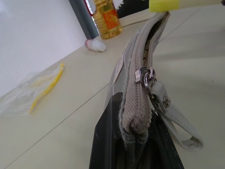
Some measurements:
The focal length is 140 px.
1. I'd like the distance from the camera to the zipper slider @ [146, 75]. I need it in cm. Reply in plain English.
The camera sees the zipper slider @ [146, 75] at a depth of 6.8 centimetres.
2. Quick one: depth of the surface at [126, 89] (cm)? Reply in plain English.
The surface at [126, 89] lies at roughly 7.1 centimetres from the camera.
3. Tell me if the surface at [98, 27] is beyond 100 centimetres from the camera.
No
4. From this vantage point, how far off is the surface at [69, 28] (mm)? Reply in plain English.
The distance from the camera to the surface at [69, 28] is 847 millimetres.
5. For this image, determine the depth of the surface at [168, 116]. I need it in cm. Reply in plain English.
The surface at [168, 116] lies at roughly 7.4 centimetres from the camera.
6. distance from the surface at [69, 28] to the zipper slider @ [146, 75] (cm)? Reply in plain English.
The surface at [69, 28] and the zipper slider @ [146, 75] sit about 89.5 centimetres from each other.
